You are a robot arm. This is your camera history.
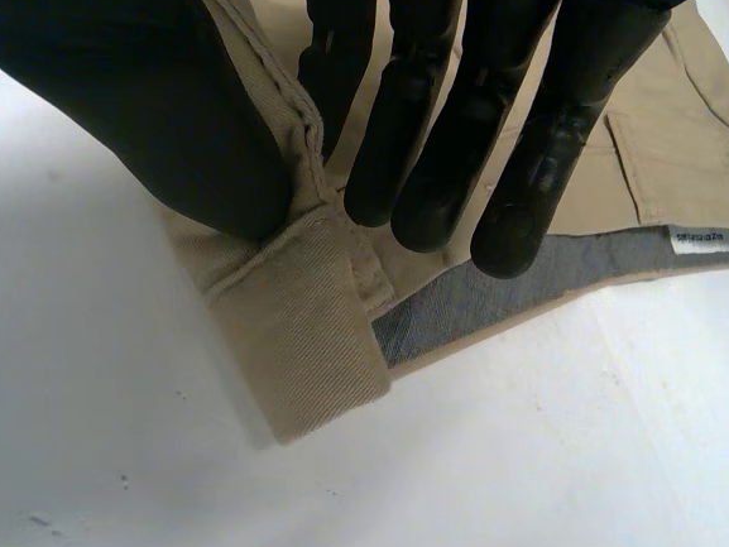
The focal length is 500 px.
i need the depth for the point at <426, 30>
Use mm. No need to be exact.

125 millimeters.

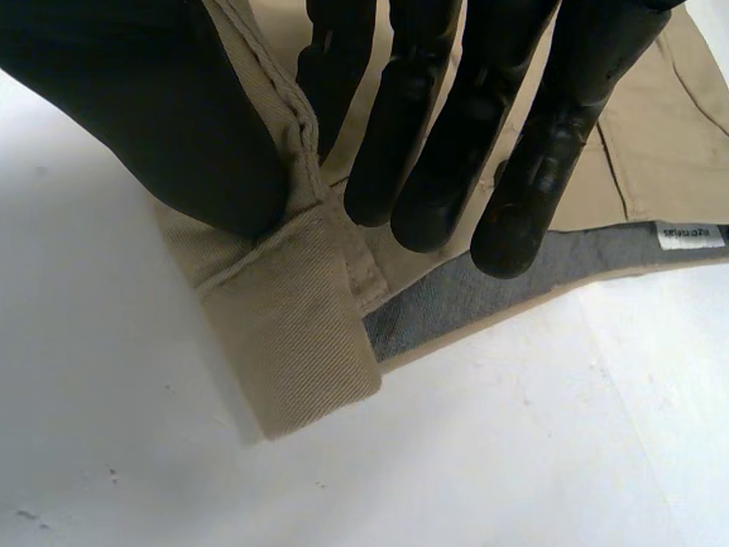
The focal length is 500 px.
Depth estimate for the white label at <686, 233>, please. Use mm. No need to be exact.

265 millimeters.

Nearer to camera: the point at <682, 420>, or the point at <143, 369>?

The point at <143, 369>.

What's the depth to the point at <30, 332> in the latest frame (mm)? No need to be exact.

121 millimeters.

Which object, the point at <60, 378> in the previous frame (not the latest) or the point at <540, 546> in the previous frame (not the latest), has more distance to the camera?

The point at <540, 546> in the previous frame (not the latest).

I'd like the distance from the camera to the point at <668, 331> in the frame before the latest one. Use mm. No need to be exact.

242 millimeters.

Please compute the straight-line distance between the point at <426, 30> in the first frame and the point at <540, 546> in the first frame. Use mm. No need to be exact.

167 millimeters.

